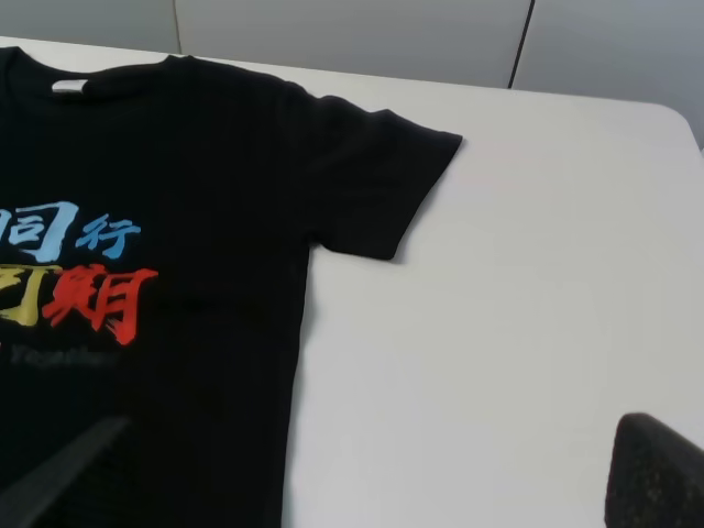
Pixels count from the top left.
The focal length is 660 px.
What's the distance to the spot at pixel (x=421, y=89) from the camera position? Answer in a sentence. The camera sees the spot at pixel (x=421, y=89) at a depth of 0.659 m.
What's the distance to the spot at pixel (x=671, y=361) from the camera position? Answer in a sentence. The camera sees the spot at pixel (x=671, y=361) at a depth of 0.453 m.
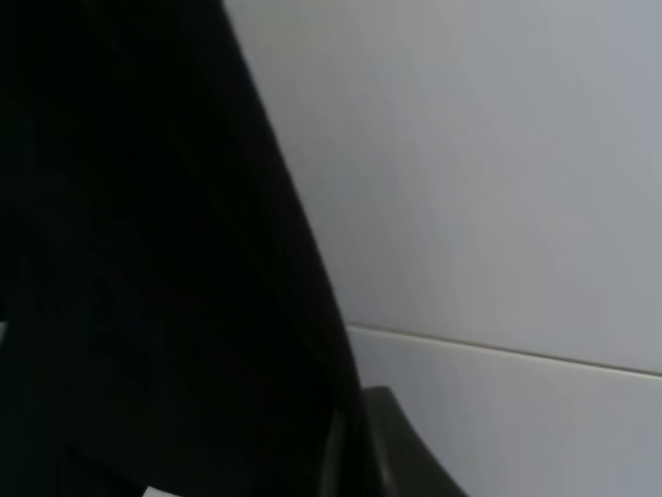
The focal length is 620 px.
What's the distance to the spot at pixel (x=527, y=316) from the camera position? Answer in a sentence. The camera sees the spot at pixel (x=527, y=316) at a depth of 0.446 m.
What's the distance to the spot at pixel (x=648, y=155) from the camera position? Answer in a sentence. The camera sees the spot at pixel (x=648, y=155) at a depth of 0.350 m.
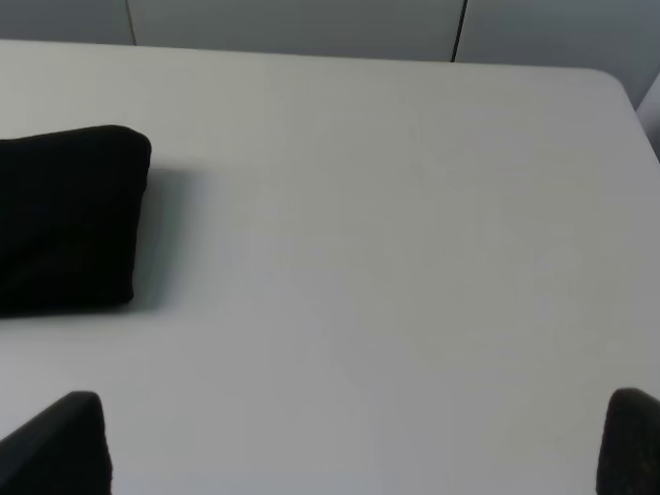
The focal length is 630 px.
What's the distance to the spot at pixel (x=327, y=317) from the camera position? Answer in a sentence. The camera sees the spot at pixel (x=327, y=317) at a depth of 0.442 m.
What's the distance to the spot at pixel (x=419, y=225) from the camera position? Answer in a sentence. The camera sees the spot at pixel (x=419, y=225) at a depth of 0.506 m.
